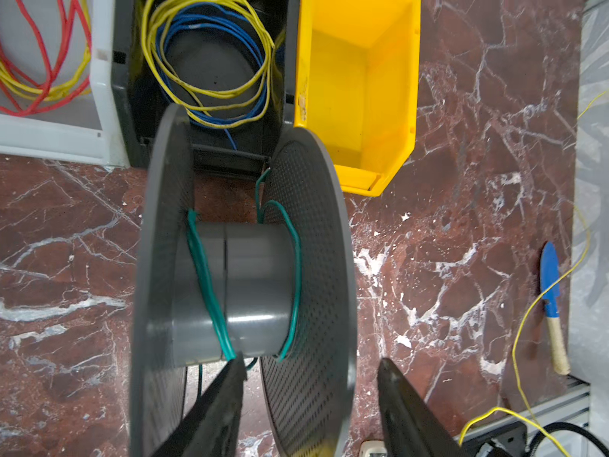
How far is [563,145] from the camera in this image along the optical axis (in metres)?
0.46

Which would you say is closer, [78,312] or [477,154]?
[78,312]

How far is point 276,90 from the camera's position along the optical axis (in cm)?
22.5

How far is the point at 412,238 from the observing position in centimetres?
34.6

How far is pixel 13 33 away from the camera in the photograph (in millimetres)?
203

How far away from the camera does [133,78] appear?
0.567 ft

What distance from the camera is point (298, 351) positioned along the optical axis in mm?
134

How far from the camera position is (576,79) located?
467mm

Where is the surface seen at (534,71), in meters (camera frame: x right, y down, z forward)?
(0.392, -0.249, 0.425)

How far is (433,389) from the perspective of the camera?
0.37 m

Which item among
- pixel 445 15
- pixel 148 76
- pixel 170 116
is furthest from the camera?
pixel 445 15

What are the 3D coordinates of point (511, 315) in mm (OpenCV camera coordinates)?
(348, 137, 423)

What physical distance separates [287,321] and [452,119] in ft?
1.22

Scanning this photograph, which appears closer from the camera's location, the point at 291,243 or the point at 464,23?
the point at 291,243

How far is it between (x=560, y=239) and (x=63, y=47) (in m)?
0.71

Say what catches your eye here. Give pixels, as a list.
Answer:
- spool flange [310, 277]

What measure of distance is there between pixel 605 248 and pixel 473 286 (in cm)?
35.1

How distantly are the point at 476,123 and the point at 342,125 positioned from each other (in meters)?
0.23
